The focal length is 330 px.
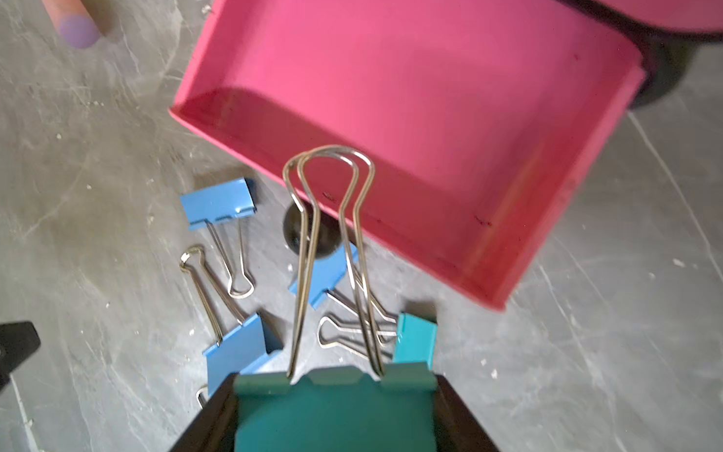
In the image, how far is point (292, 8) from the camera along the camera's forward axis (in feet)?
0.610

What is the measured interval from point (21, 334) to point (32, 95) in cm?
21.1

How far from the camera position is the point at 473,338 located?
0.241m

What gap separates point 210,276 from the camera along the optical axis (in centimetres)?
24.7

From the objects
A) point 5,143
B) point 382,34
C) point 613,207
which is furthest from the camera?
point 5,143

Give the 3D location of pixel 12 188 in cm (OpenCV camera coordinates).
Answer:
(-30.4, -3.0, 25.6)

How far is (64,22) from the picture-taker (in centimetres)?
21.6

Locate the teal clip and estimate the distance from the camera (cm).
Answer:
(333, 426), 8.6 cm

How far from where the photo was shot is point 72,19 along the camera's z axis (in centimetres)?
21.5

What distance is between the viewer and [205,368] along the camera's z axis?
0.250 meters

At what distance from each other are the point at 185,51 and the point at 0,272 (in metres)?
0.240

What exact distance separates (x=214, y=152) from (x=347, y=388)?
0.214 m

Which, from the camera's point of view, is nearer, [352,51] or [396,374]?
[396,374]

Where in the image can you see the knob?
(329,238)

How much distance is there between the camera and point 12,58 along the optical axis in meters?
0.253

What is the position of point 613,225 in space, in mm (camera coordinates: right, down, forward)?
(165, -2, 235)

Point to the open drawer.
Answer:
[384, 61]

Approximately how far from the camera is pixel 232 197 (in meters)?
0.229

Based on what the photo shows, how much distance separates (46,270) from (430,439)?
33.0cm

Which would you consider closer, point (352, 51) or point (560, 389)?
point (352, 51)
